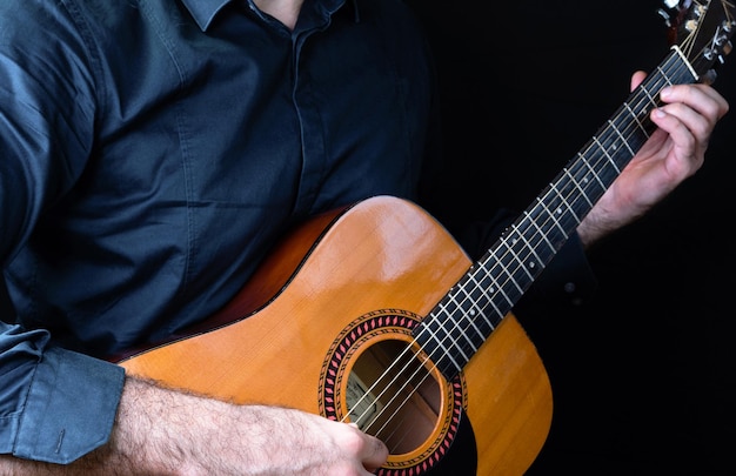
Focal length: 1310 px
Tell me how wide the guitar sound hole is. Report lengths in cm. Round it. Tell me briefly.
Close to 11 cm.

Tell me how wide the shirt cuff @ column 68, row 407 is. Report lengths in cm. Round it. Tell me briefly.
Close to 7 cm.

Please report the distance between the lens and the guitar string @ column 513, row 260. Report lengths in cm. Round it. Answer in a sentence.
That's 126 cm.

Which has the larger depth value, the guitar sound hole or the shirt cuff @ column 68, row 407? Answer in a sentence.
The guitar sound hole is deeper.

